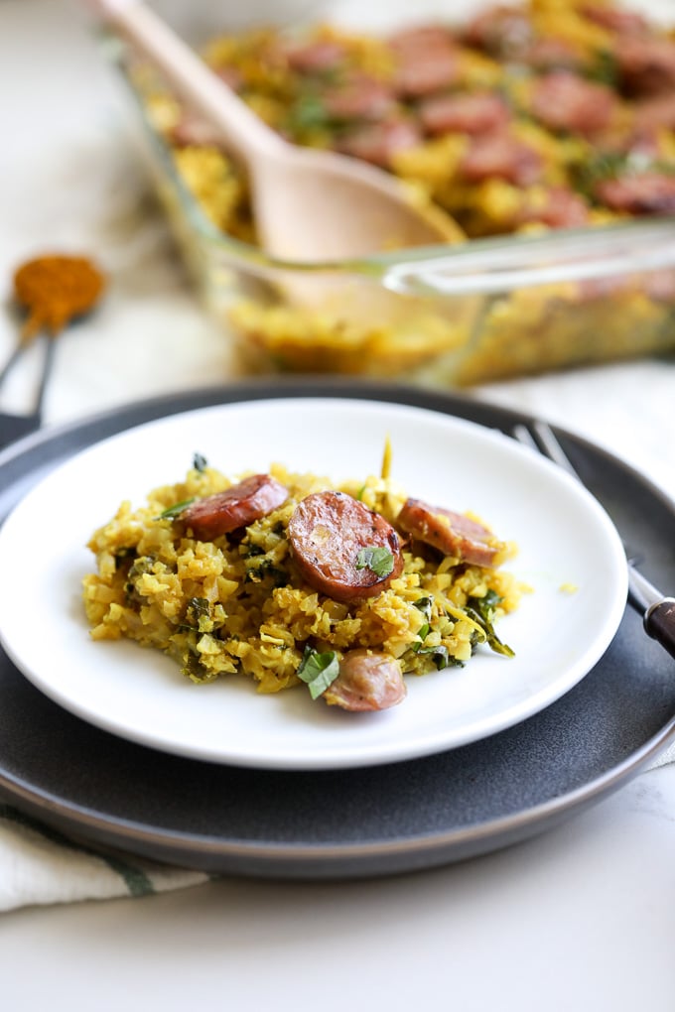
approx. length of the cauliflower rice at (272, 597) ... 11.4 centimetres
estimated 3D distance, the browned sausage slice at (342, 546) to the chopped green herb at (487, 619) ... 4.6 centimetres
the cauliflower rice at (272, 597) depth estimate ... 46.1 centimetres
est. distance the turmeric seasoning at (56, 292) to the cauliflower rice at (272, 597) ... 31.5 centimetres
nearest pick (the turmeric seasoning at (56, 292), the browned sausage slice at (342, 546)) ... the browned sausage slice
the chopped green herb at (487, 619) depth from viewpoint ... 47.0 centimetres
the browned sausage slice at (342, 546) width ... 3.2 centimetres
